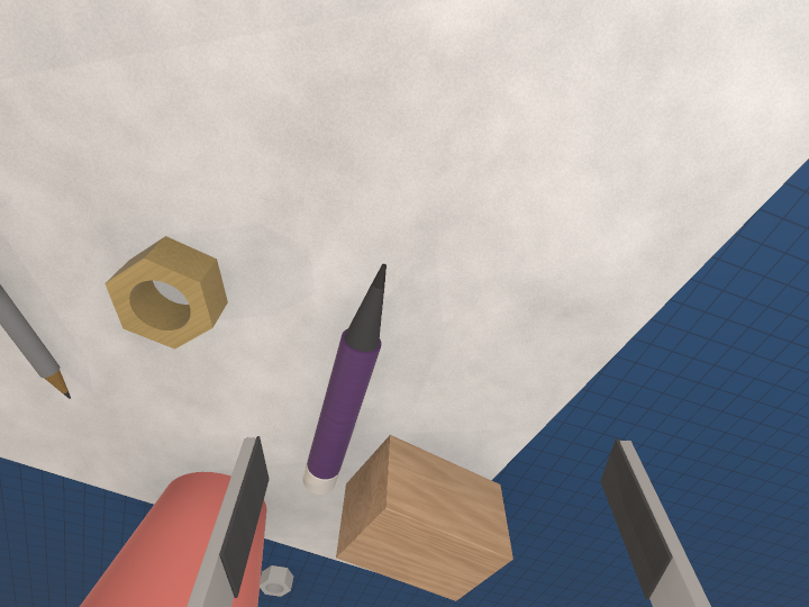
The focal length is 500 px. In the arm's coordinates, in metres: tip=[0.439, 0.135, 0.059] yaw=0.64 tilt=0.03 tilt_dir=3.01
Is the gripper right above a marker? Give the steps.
Marker: pixel (346, 390)
Where the gripper would land: (428, 282)
Gap right in the picture ~ -0.036 m
Gap up in the picture ~ -0.048 m
Picture right, in the arm's axes = (cos(yaw), sin(yaw)) = (cos(0.64), sin(0.64)) = (0.802, 0.597)
Picture up, in the arm's axes = (-sin(yaw), cos(yaw)) = (-0.597, 0.802)
Move = gap right * picture right + gap up * picture up = -0.036 * (0.802, 0.597) + (-0.048) * (-0.597, 0.802) = (0.000, -0.060) m
New position = tip + move = (0.439, 0.135) + (0.000, -0.060) = (0.439, 0.075) m
Distance to move = sqrt(0.000**2 + (-0.060)**2) = 0.060 m
Lined up (within 0.02 m)? 0.060 >= 0.02, so no
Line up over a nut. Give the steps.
Nut: pixel (156, 308)
Where the gripper would land: (428, 282)
Gap right in the picture ~ -0.118 m
Gap up in the picture ~ -0.011 m
Picture right, in the arm's axes = (cos(yaw), sin(yaw)) = (cos(0.64), sin(0.64)) = (0.802, 0.597)
Picture up, in the arm's axes = (-sin(yaw), cos(yaw)) = (-0.597, 0.802)
Move = gap right * picture right + gap up * picture up = -0.118 * (0.802, 0.597) + (-0.011) * (-0.597, 0.802) = (-0.088, -0.079) m
New position = tip + move = (0.439, 0.135) + (-0.088, -0.079) = (0.351, 0.056) m
Distance to move = sqrt((-0.088)**2 + (-0.079)**2) = 0.118 m
Lined up to begin with (within 0.02 m)? 0.118 >= 0.02, so no
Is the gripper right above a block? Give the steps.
Block: pixel (424, 521)
Where the gripper would land: (428, 282)
Gap right in the picture ~ 0.002 m
Gap up in the picture ~ -0.108 m
Picture right, in the arm's axes = (cos(yaw), sin(yaw)) = (cos(0.64), sin(0.64)) = (0.802, 0.597)
Picture up, in the arm's axes = (-sin(yaw), cos(yaw)) = (-0.597, 0.802)
Move = gap right * picture right + gap up * picture up = 0.002 * (0.802, 0.597) + (-0.108) * (-0.597, 0.802) = (0.066, -0.085) m
New position = tip + move = (0.439, 0.135) + (0.066, -0.085) = (0.505, 0.050) m
Distance to move = sqrt(0.066**2 + (-0.085)**2) = 0.108 m
Lined up (within 0.02 m)? 0.108 >= 0.02, so no
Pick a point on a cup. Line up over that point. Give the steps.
Cup: pixel (175, 550)
Where the gripper would land: (428, 282)
Gap right in the picture ~ -0.119 m
Gap up in the picture ~ -0.123 m
Picture right, in the arm's axes = (cos(yaw), sin(yaw)) = (cos(0.64), sin(0.64)) = (0.802, 0.597)
Picture up, in the arm's axes = (-sin(yaw), cos(yaw)) = (-0.597, 0.802)
Move = gap right * picture right + gap up * picture up = -0.119 * (0.802, 0.597) + (-0.123) * (-0.597, 0.802) = (-0.022, -0.170) m
New position = tip + move = (0.439, 0.135) + (-0.022, -0.170) = (0.417, -0.035) m
Distance to move = sqrt((-0.022)**2 + (-0.170)**2) = 0.171 m
Lined up to begin with (within 0.02 m)? 0.171 >= 0.02, so no
